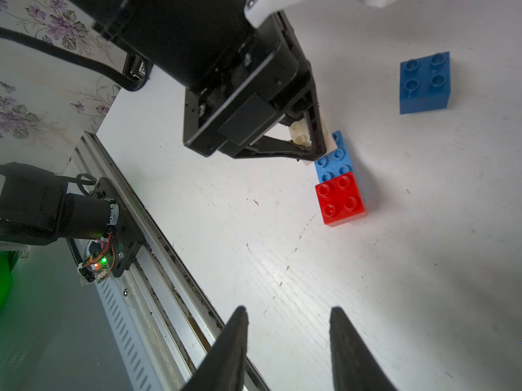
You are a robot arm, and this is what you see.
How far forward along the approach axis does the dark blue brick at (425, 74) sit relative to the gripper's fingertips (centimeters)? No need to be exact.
Approx. 12 cm
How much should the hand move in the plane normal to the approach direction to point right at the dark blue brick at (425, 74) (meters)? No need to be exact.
Right: 0.10 m, up: 0.09 m
